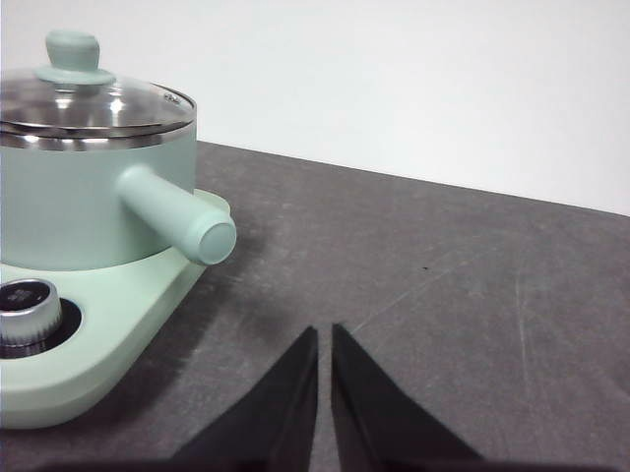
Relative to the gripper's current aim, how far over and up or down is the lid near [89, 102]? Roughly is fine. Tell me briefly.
14 cm left and 5 cm up to line up with the lid near [89, 102].
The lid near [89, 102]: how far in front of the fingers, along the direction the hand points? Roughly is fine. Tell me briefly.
I'd say 18 cm.
